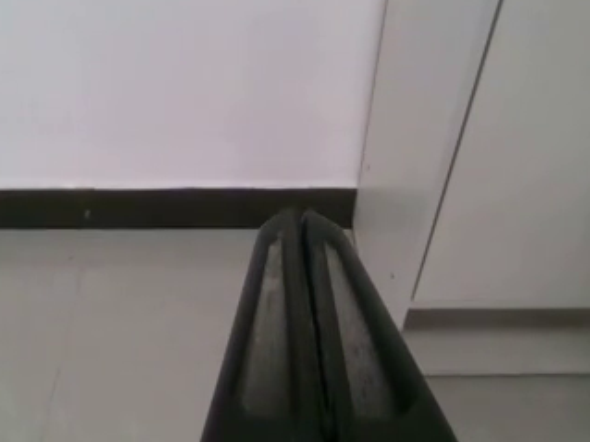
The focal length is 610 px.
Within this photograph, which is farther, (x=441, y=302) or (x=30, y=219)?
(x=30, y=219)

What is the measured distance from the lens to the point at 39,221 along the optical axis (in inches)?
28.52

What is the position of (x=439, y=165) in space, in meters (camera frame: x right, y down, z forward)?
(0.102, -0.040, 0.447)

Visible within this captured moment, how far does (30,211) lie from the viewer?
28.12 inches

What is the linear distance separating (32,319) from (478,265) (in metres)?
0.47

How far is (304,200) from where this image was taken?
74.8 centimetres

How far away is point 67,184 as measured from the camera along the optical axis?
705 millimetres

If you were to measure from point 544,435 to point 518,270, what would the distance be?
0.20m

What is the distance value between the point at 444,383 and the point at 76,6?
1.760 feet

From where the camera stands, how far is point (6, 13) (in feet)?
1.90

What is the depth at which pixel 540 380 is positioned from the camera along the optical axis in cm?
65.9

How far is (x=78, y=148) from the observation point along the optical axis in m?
0.68

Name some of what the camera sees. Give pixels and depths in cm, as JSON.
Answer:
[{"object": "floor", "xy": [32, 400], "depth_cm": 57.6}]

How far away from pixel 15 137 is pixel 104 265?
0.18m

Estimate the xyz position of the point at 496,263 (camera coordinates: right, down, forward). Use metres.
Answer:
(0.169, 0.037, 0.522)

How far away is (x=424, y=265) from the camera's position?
515 millimetres

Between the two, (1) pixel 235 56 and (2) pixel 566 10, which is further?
(1) pixel 235 56

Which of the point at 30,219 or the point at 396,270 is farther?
the point at 30,219
